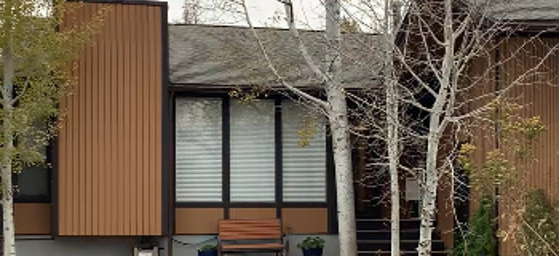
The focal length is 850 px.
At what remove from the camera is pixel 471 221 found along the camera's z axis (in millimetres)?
13171

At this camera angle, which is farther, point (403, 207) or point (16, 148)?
point (403, 207)

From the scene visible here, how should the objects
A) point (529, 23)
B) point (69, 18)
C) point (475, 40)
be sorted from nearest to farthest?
point (475, 40) < point (529, 23) < point (69, 18)

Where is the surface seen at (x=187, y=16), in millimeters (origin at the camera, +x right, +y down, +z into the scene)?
(-2490, -3050, 24140)

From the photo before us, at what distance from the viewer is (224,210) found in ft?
47.6

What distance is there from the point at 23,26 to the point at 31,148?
1.75m

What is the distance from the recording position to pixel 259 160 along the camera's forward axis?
48.2ft

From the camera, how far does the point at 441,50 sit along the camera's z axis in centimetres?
1262

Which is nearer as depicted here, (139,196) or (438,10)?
(438,10)

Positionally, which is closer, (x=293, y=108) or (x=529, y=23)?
(x=529, y=23)

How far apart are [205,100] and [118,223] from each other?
2.51 metres

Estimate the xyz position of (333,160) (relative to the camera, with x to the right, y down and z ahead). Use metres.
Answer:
(0.93, 0.57, 14.79)

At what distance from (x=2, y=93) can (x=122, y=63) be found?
2.05 meters

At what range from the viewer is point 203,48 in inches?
632

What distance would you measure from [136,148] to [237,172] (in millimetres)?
1752

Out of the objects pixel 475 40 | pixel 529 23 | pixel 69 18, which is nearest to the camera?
pixel 475 40

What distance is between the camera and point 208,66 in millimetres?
15031

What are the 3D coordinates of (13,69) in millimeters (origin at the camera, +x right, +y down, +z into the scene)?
(-3710, -811, 12591)

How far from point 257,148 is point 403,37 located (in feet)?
12.9

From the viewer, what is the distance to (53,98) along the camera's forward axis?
13064mm

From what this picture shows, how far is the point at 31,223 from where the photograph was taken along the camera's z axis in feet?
45.9

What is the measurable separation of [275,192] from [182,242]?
1740 millimetres

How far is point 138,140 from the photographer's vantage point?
13.9 metres
